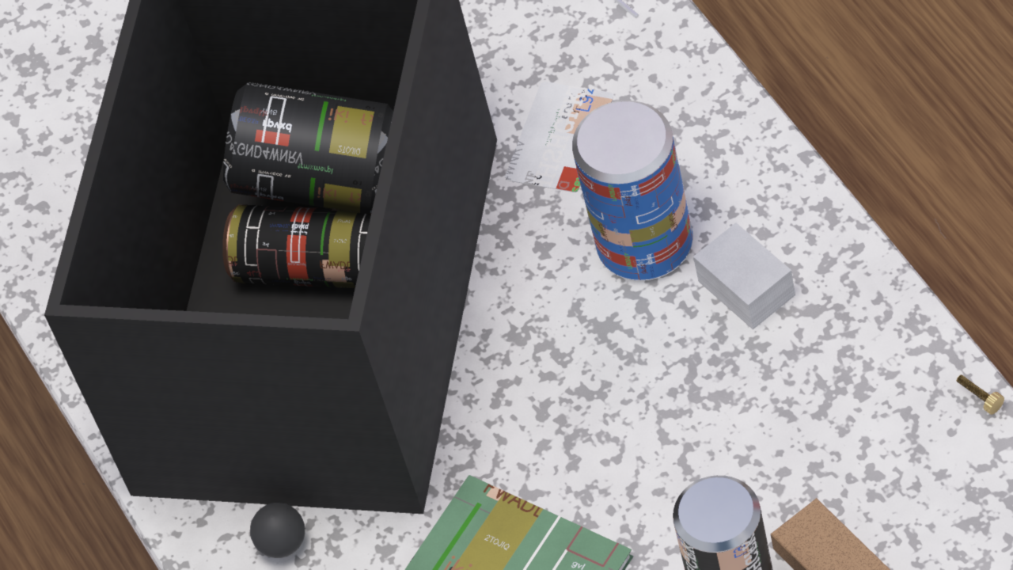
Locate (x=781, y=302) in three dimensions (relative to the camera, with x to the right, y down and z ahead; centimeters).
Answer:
(18.2, 1.1, 241.3)

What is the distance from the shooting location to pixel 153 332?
223.2 cm

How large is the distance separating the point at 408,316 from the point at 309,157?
0.156 meters

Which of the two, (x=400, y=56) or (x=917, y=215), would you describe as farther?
(x=917, y=215)

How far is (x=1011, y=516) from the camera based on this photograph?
2.303 meters

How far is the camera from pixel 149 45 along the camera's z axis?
238.5cm

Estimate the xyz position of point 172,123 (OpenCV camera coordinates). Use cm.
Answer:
(-22.4, -10.8, 243.8)

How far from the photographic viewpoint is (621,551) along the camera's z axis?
7.618ft

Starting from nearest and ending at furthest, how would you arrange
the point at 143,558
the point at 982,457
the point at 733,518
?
the point at 733,518 < the point at 982,457 < the point at 143,558

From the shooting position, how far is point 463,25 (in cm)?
241.7

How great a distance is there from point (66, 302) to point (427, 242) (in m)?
0.245

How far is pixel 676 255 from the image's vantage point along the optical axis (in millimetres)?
2432

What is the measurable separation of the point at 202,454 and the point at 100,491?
919 mm

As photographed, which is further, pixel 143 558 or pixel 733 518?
pixel 143 558

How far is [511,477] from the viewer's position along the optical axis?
2.377 meters

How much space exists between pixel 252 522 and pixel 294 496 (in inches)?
1.53

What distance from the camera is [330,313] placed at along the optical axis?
246.8 centimetres
